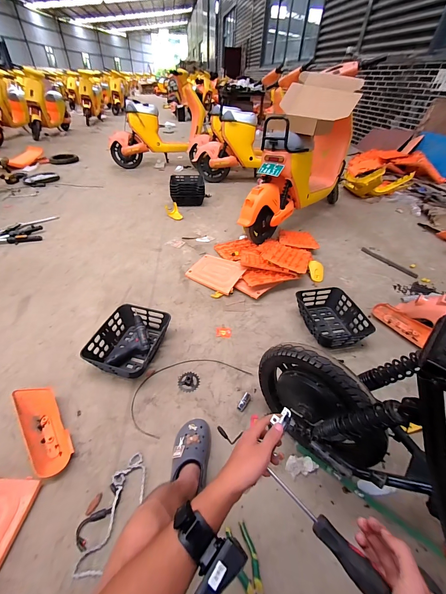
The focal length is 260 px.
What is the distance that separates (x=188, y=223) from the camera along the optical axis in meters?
2.140

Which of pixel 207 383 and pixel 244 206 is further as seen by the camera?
pixel 244 206

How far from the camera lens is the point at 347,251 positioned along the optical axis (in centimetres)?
189.6

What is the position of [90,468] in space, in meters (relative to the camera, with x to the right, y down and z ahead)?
(-0.417, 0.533, 0.840)

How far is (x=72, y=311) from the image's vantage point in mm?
1339

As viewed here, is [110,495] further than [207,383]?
No

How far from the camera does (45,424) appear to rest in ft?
3.001

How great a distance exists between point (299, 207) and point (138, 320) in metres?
1.507

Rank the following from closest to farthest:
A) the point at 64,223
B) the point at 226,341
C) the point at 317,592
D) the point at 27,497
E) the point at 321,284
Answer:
the point at 317,592
the point at 27,497
the point at 226,341
the point at 321,284
the point at 64,223

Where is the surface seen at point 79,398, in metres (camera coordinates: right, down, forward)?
(-0.542, 0.376, 0.988)

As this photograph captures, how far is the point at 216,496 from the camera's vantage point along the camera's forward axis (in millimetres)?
385

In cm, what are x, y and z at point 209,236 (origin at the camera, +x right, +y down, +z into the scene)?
(-10.2, -49.7, 198.6)

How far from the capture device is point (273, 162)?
1.657m

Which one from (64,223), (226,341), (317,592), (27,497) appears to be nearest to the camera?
(317,592)

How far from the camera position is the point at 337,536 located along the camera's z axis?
0.378 meters

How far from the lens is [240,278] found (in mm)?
1499

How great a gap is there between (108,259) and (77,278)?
24.1 cm

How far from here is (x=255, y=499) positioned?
78.6 centimetres

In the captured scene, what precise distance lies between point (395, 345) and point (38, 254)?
2184 millimetres

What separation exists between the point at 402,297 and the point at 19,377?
194.1 centimetres

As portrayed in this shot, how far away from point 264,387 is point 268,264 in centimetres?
84.0

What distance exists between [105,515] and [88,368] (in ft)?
1.669

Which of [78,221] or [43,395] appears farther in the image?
[78,221]
